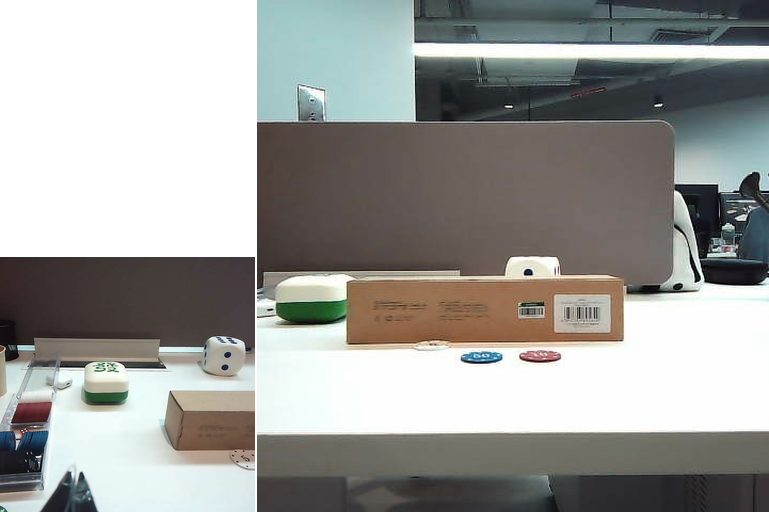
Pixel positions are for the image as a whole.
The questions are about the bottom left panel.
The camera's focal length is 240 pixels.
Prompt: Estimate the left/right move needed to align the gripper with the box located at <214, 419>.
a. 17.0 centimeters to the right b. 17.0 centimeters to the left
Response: a.

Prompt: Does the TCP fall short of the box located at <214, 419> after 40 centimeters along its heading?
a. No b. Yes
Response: a.

